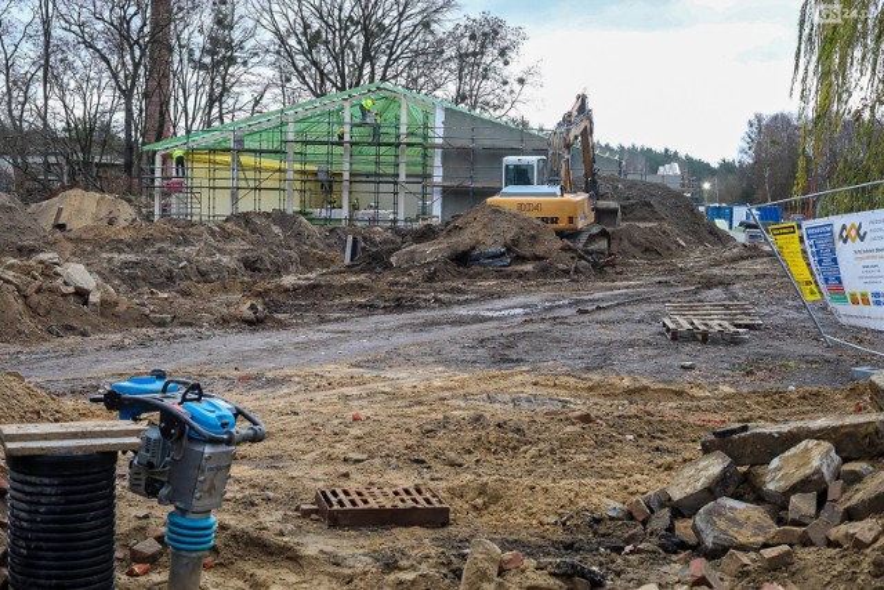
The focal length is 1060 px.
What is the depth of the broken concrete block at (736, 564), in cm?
470.9
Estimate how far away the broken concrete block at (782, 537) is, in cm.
488.7
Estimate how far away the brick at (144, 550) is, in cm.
472.3
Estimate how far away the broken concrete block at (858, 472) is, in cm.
542.6
